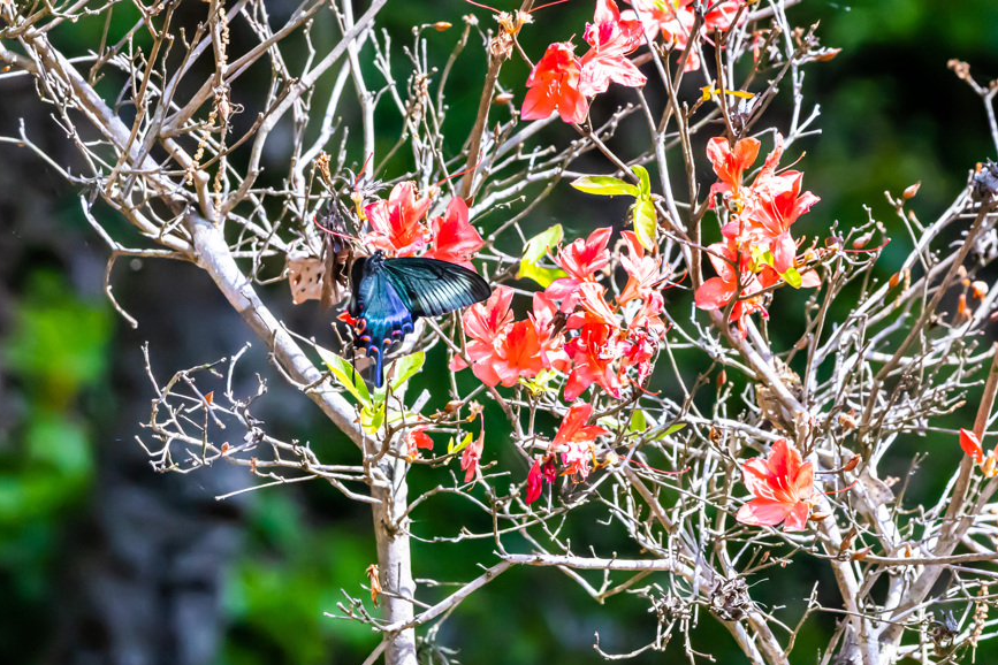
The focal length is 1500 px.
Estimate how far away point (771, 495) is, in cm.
77.2
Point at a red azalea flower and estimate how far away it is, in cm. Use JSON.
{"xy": [486, 334], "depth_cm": 77.4}
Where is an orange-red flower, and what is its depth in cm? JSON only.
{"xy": [778, 489], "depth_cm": 77.0}
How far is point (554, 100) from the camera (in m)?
0.784
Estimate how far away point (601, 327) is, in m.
0.765
